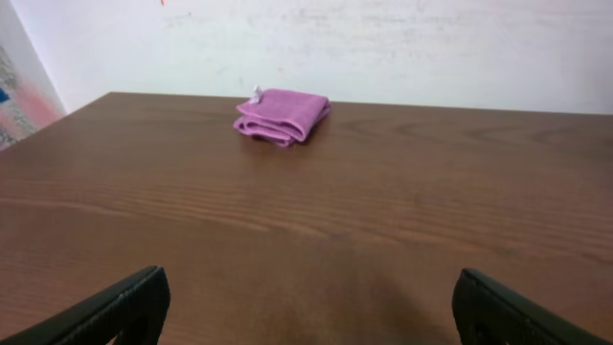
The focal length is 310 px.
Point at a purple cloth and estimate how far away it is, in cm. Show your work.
Position in the image: (280, 119)
Endpoints: (239, 110), (315, 123)
Span in the image = √((315 - 239)² + (123 - 110)²) = 77 px
Real span ≈ 11.7 cm
Depth = focal length × real span / span in the image = 310 × 11.7 / 77 = 47.1 cm
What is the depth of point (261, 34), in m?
0.596
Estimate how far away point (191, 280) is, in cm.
28.2
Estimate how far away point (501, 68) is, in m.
0.550
